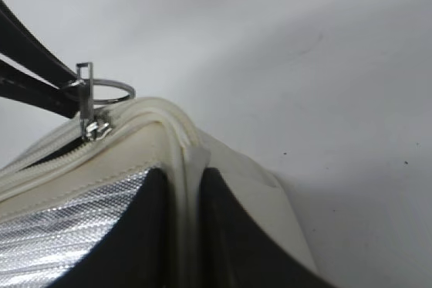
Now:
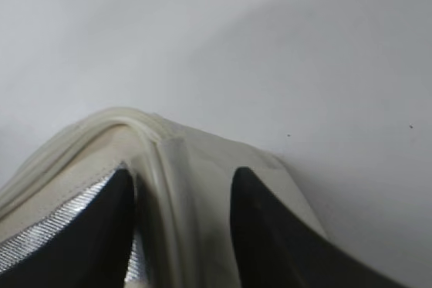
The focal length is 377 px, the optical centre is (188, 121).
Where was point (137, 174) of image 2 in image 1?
[165, 178]
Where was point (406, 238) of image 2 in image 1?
[396, 278]
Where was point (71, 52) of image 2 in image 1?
[80, 37]
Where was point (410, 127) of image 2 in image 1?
[416, 169]
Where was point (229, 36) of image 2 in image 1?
[247, 50]
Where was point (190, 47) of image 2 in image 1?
[206, 54]
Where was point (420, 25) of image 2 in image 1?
out of view
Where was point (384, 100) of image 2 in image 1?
[394, 139]
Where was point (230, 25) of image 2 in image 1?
[249, 38]
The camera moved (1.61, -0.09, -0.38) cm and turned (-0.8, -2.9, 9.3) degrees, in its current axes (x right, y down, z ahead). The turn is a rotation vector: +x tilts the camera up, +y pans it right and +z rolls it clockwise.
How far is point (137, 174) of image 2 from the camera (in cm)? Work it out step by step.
Match in image 1: (165, 178)
Lens distortion: small
With the camera's turn undone = (165, 178) rotated by (0.8, 2.9, -9.3) degrees = (193, 174)
Parallax in x = 193 - 137 = 56 px
Pixels from centre = 193 - 188 = 5 px
Depth = (focal length * move right - pixels from centre * move ahead) / parallax = (377 * 1.61 - 5 * (-0.38)) / 56 = (606.97 - (-1.9)) / 56 = 608.87 / 56 = 10.9 cm
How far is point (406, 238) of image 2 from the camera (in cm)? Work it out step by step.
Match in image 1: (396, 278)
Lens distortion: small
With the camera's turn undone = (396, 278) rotated by (0.8, 2.9, -9.3) degrees = (444, 239)
Parallax in x = 444 - 406 = 38 px
Pixels from centre = 444 - 188 = 256 px
Depth = (focal length * move right - pixels from centre * move ahead) / parallax = (377 * 1.61 - 256 * (-0.38)) / 38 = (606.97 - (-97.28)) / 38 = 704.25 / 38 = 18.5 cm
